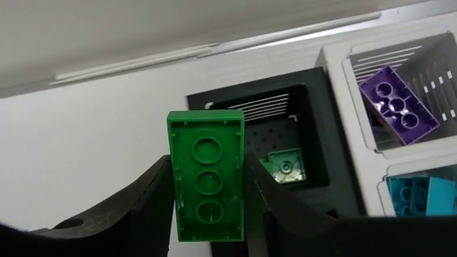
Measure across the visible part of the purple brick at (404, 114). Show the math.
Real size ~ 6.3 cm
Edges: (372, 76), (423, 136)
Apparent size = sqrt((423 - 372)**2 + (136 - 76)**2) = 79 px
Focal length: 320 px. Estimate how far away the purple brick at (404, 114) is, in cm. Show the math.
Depth = focal length * real size / apparent size = 320 * 6.3 / 79 = 25.5 cm
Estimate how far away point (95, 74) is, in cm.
41.6
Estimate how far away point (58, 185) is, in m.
0.391
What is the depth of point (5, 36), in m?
0.331
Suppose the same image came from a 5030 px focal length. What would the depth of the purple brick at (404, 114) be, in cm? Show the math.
Depth = focal length * real size / apparent size = 5030 * 6.3 / 79 = 401.1 cm
